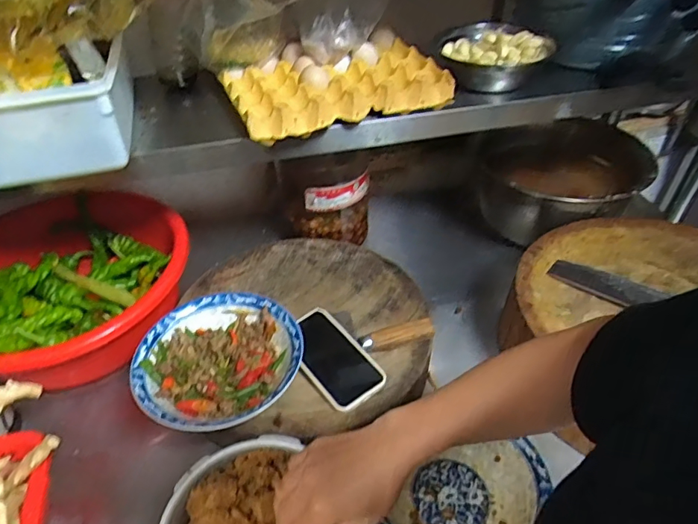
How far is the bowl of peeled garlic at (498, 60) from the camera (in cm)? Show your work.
Edges: (435, 53), (554, 52)
Real span ≈ 17.9 cm
Apparent span = √((554 − 435)² + (53 − 52)²) = 119 px
Focal length ≈ 490 px
Distance = focal length × real span / apparent span = 490 × 17.9 / 119 = 73.7 cm
